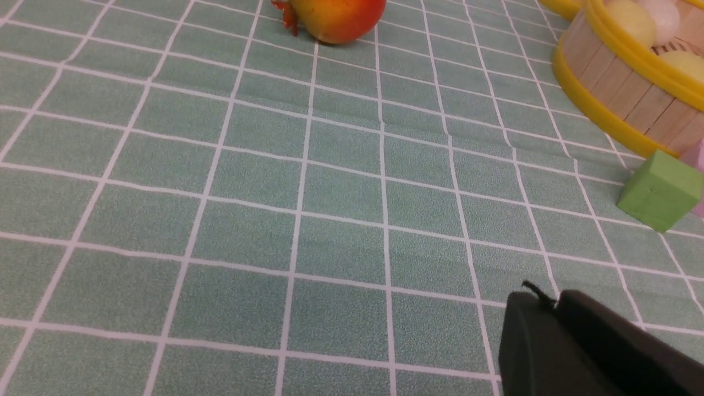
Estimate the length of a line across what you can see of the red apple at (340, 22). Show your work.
True span ≈ 7.0 cm
Endpoints: (282, 22), (378, 22)
Span in pixels = 378 − 282 = 96 px
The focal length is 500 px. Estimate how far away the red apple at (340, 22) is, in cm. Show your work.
Depth = focal length × true span / span in pixels = 500 × 7.0 / 96 = 36.5 cm
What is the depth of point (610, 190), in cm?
34.6
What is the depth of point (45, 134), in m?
0.249
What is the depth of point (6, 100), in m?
0.257
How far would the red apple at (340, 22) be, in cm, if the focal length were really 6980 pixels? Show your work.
Depth = focal length × true span / span in pixels = 6980 × 7.0 / 96 = 509.0 cm
